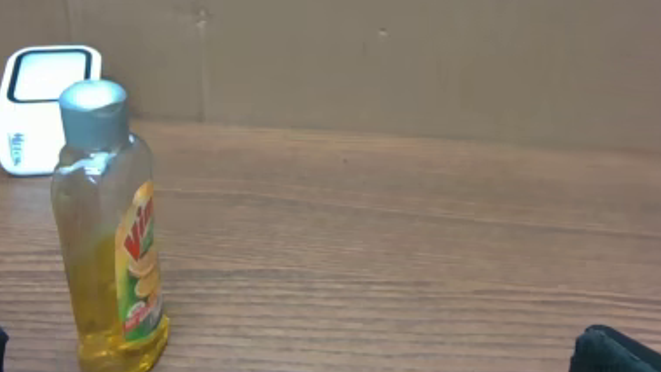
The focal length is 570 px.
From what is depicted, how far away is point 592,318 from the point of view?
1.285ft

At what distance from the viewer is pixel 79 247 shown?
0.925 ft

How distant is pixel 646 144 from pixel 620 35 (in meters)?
0.129

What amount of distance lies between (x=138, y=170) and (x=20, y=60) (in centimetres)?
34.3

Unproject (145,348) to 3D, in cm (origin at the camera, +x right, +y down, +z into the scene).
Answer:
(-10.3, 9.0, 31.7)

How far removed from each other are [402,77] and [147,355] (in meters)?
0.395

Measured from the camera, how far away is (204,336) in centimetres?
35.2

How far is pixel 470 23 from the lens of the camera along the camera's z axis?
56.9 cm

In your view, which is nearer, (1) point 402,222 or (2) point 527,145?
(1) point 402,222

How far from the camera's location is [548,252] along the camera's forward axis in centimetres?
45.6

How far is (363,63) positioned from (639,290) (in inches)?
12.89

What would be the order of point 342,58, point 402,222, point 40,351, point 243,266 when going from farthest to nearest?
point 342,58, point 402,222, point 243,266, point 40,351

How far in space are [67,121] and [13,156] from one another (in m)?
0.285

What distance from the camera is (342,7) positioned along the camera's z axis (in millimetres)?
568

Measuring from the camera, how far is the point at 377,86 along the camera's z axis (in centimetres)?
60.8

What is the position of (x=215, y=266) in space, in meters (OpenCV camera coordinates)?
(-0.084, 0.058, 0.413)

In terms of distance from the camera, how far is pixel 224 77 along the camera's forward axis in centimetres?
61.5

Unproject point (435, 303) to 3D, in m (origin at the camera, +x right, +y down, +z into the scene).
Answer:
(0.070, 0.079, 0.395)

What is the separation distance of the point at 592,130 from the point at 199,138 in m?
0.422

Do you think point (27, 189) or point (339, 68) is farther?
point (339, 68)

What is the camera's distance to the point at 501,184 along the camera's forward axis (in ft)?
1.806

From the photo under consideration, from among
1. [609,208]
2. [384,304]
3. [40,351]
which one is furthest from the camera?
[609,208]
